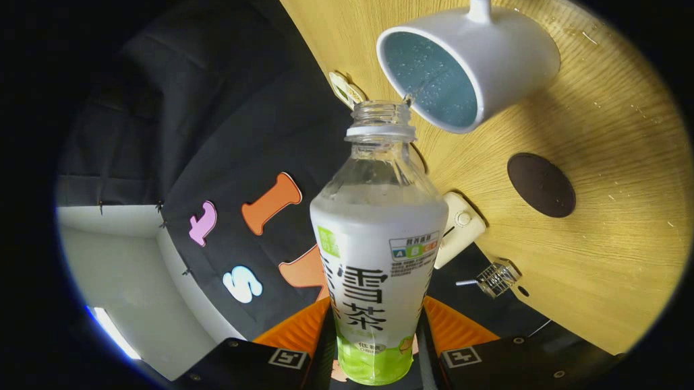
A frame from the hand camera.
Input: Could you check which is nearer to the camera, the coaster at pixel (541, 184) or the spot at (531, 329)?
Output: Going with the coaster at pixel (541, 184).
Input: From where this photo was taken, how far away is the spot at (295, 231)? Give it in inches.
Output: Maybe 34.0 in.
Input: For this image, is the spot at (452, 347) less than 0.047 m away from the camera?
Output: nope
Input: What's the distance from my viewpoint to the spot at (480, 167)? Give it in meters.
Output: Looks like 0.284 m.
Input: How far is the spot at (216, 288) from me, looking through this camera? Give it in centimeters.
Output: Looks like 101.6 cm.
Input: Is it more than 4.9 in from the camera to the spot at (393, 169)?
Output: nope
